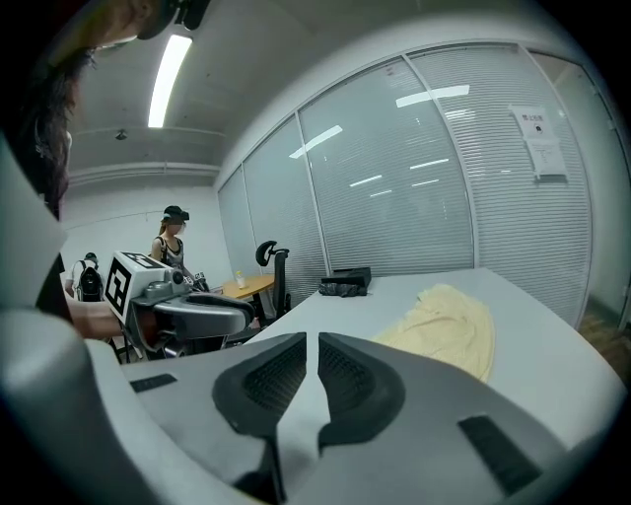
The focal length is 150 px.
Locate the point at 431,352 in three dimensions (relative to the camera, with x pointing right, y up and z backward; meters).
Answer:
(0.247, -0.206, -0.237)

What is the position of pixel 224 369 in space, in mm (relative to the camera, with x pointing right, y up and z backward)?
(-39, -48, -48)

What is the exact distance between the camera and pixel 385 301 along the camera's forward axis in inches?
22.47

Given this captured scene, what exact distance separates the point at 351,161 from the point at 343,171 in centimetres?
9.2

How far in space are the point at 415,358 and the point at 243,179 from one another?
2.300 meters

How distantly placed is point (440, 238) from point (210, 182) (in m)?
3.436

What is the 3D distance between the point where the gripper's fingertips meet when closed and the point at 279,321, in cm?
54.4

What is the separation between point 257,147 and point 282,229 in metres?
1.108

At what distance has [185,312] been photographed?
11.5 centimetres

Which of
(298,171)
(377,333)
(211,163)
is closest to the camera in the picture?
(377,333)

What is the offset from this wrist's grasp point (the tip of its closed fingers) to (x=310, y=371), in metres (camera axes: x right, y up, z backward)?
(-0.006, -0.219, -0.194)

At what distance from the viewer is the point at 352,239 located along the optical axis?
108.7 cm

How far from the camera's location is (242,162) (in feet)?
5.642

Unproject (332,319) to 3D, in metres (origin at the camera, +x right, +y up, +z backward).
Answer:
(0.064, -0.234, -0.528)

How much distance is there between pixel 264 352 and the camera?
0.076 m

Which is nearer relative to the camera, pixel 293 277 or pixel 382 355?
pixel 382 355

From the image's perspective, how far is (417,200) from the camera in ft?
2.547

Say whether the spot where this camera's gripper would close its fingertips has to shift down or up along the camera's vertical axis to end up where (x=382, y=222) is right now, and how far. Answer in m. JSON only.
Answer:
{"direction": "up", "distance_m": 0.279}

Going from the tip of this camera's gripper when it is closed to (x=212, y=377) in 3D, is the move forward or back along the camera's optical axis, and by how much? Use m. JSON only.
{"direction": "back", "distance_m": 0.065}

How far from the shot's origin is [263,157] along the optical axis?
58.34 inches

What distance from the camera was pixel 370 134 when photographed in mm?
835

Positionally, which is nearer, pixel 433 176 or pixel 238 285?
pixel 433 176

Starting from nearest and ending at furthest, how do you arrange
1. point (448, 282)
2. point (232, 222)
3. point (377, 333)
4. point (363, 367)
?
point (363, 367)
point (377, 333)
point (448, 282)
point (232, 222)

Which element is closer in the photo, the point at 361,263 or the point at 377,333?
the point at 377,333

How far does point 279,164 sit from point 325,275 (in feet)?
3.955

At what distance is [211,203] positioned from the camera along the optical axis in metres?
2.329

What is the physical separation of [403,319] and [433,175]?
0.846 meters
